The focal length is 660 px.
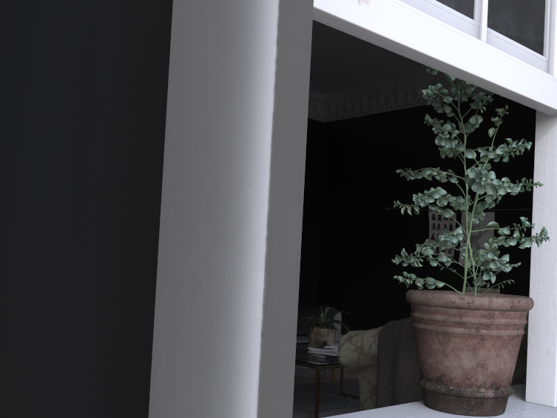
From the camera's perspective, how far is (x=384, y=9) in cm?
149

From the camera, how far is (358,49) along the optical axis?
7.88m

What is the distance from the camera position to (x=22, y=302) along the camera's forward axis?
93cm

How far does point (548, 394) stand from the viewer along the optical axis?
6.64ft

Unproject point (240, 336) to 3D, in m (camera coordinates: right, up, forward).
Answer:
(-0.05, -0.18, 0.90)

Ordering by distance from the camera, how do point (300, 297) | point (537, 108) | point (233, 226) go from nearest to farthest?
point (233, 226), point (537, 108), point (300, 297)

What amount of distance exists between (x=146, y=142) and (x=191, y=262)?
216 mm

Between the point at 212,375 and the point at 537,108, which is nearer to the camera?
the point at 212,375

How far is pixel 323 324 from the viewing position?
5767 millimetres

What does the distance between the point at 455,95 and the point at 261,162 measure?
7.96 meters

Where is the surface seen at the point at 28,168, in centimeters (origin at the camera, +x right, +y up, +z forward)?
(-36, 6, 94)

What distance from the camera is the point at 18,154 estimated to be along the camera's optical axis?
936 millimetres

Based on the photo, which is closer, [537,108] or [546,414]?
[546,414]

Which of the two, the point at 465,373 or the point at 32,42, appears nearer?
the point at 32,42

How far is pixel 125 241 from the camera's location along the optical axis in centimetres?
104

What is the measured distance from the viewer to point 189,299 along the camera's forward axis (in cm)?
100

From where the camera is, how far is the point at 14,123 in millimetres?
934

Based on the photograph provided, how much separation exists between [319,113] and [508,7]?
8.16 metres

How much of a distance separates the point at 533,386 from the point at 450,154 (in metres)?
0.80

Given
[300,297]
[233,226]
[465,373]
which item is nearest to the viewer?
[233,226]

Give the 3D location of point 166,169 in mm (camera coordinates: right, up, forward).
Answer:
(-184, 65, 1084)

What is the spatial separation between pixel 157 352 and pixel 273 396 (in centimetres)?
29

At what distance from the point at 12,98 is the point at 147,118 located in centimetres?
21
